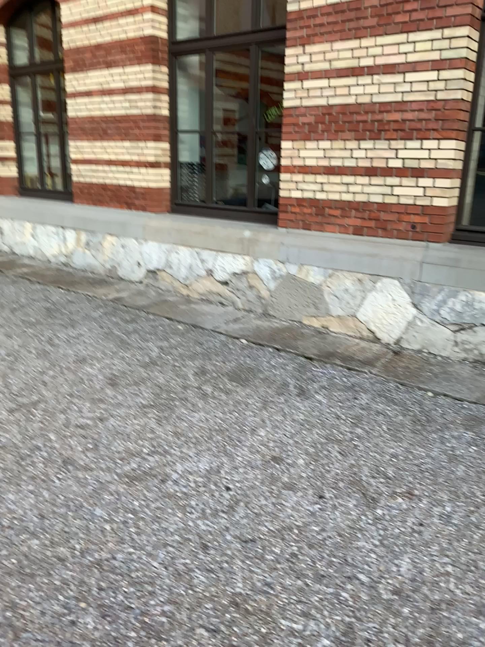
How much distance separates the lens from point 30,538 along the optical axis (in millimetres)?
2217

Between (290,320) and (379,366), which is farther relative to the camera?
(290,320)

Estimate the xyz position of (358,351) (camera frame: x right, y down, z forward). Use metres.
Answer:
(0.94, 0.28, 4.29)

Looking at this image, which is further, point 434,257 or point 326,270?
point 326,270

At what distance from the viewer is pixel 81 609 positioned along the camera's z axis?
6.20 ft

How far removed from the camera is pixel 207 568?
2.09 metres

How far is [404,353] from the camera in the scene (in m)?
4.24

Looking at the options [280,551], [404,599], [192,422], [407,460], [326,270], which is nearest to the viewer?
[404,599]

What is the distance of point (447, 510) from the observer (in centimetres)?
247

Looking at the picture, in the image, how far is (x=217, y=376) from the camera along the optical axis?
3.85m

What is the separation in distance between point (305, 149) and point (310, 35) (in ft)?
3.02

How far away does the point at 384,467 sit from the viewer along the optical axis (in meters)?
2.78

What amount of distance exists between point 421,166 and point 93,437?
3131 mm

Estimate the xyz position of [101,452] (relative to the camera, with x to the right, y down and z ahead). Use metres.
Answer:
(-0.75, 0.72, 2.85)

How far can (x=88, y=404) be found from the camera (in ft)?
11.0

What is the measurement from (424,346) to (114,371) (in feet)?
8.05

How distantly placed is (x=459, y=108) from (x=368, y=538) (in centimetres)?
315

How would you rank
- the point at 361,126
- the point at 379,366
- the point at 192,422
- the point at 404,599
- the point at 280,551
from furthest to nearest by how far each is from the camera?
the point at 361,126 > the point at 379,366 > the point at 192,422 > the point at 280,551 > the point at 404,599

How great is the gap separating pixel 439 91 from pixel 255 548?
347 cm

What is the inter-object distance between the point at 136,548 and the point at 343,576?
2.73ft

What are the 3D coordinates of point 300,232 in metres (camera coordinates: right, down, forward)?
(0.54, -0.77, 4.94)

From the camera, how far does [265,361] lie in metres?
4.13

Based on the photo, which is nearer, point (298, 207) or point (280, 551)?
point (280, 551)
